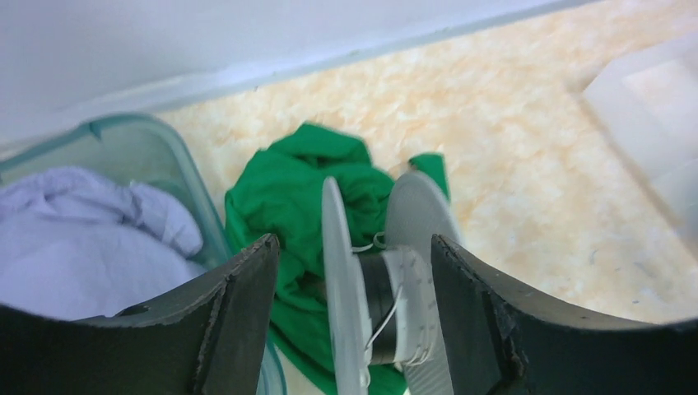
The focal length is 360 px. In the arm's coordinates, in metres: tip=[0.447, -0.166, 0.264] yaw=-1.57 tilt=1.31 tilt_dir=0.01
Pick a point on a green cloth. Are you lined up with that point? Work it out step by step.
Green cloth: pixel (275, 197)
Spot straight below the gripper: (358, 288)
Error right in the image ≈ -0.082 m
Error up in the image ≈ 0.101 m
Image right, in the arm's axes = (cos(yaw), sin(yaw)) = (cos(-1.57), sin(-1.57)) = (0.001, -1.000)
Image up, in the arm's axes = (-sin(yaw), cos(yaw)) = (1.000, 0.001)
Move = error right × image right + error up × image up = -0.082 × (0.001, -1.000) + 0.101 × (1.000, 0.001) = (0.101, 0.082) m
New position = tip + move = (0.447, -0.166) + (0.101, 0.082) = (0.548, -0.084) m
Length of the move = √(0.101² + 0.082²) = 0.130 m
Lined up (within 0.02 m)? 0.130 ≥ 0.02, so no
